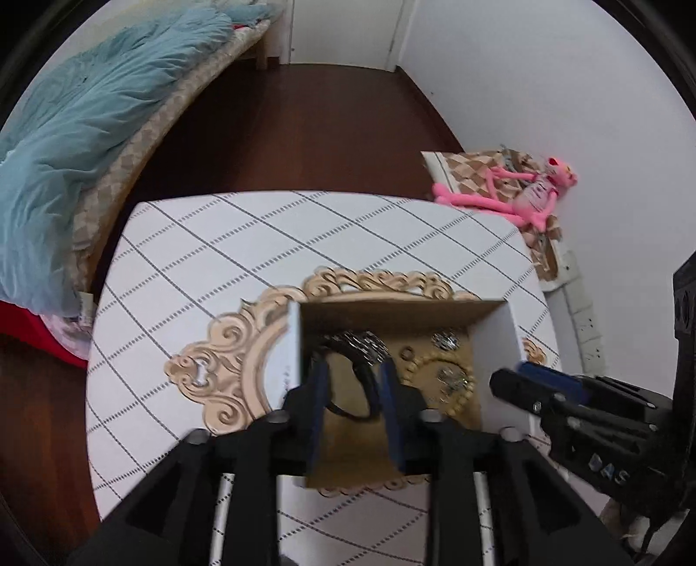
Question: If you measured straight from pixel <218, 441> to pixel <266, 254> with a ruler, what would you get? Report lengths in millimetres. Tell me briefly.
Answer: The 3D distance between pixel <218, 441> and pixel <266, 254> comes to 211 mm.

Question: Judging from the image, how far is pixel <404, 397> from pixel <493, 419>? Report lengths in millimetres. Tell me briefly.
Answer: Taking depth into account, pixel <404, 397> and pixel <493, 419> are 172 mm apart.

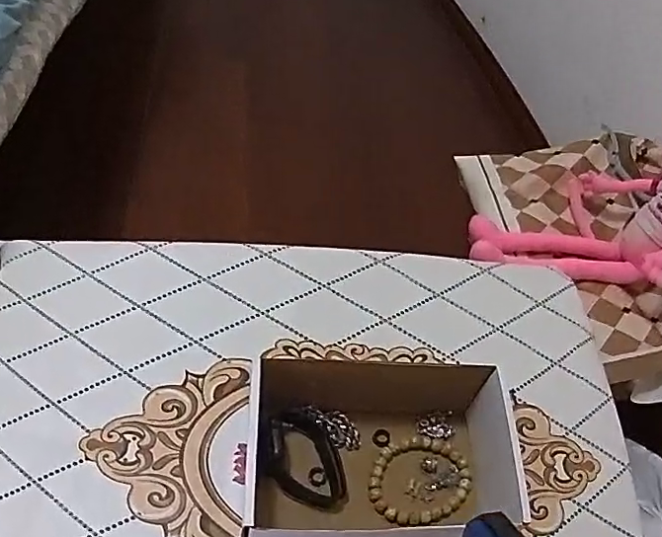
Question: If you measured straight from pixel <141, 497> to pixel <82, 135> with a ruler, what would you get? Report lengths in millimetres. Tell me briefly.
Answer: The 3D distance between pixel <141, 497> and pixel <82, 135> comes to 1161 mm.

Question: Judging from the image, how far is pixel <341, 289> from pixel <416, 474>? Report lengths in millimetres. Tell me briefly.
Answer: Taking depth into account, pixel <341, 289> and pixel <416, 474> are 179 mm apart.

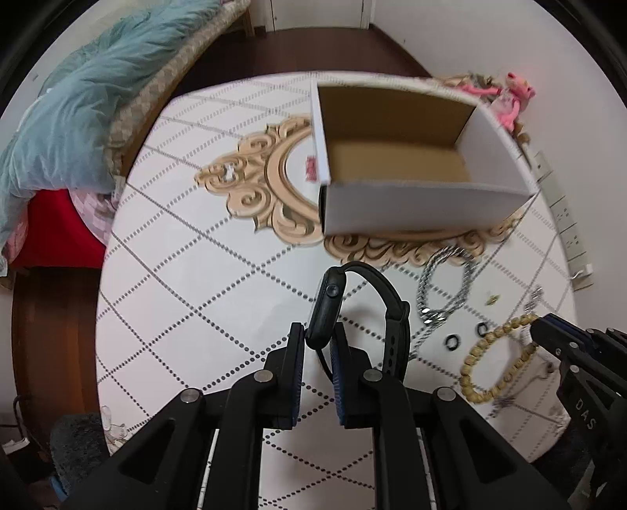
Question: If you measured straight from pixel <213, 398> to pixel <163, 169> with a ruler, what would you get? Report lengths in millimetres. Tell me briefly.
Answer: The 3D distance between pixel <213, 398> and pixel <163, 169> comes to 262 mm.

Question: Judging from the image, how far is pixel <371, 235> from pixel <453, 198>? Report lengths in millimetres. Tell me briefly.
Answer: Taking depth into account, pixel <371, 235> and pixel <453, 198> are 74 mm apart.

